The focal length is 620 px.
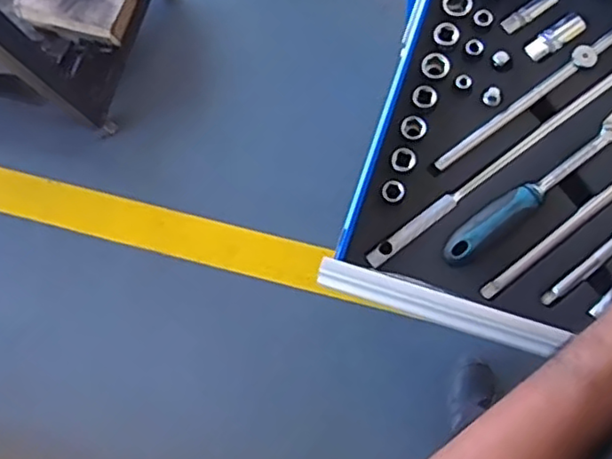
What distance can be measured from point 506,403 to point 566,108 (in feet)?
1.004

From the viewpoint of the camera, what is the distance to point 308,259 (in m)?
1.493

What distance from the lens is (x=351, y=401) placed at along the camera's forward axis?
54.32 inches

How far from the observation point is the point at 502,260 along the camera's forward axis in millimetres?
541

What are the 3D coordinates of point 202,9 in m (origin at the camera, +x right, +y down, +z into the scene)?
(-0.270, -0.599, 1.716)

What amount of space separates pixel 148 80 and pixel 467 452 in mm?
1521

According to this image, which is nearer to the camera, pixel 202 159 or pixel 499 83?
pixel 499 83

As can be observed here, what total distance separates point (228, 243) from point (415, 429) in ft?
1.972

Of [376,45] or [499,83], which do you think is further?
[376,45]

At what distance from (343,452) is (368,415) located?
91mm

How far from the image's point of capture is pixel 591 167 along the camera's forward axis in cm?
54.7

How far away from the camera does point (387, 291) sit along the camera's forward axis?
0.514 meters

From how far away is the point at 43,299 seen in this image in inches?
60.28

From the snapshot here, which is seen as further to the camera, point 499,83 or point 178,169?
point 178,169

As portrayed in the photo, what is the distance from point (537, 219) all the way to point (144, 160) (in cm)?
134.6

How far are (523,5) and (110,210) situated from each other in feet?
3.868

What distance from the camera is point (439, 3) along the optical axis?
58.1 cm

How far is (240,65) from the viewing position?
1.751 m

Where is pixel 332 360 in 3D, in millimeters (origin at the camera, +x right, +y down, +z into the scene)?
(69, 289, 1406)

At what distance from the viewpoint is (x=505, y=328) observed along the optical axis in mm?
497

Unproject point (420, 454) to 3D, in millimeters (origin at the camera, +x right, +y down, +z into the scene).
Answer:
(252, 478, 1328)
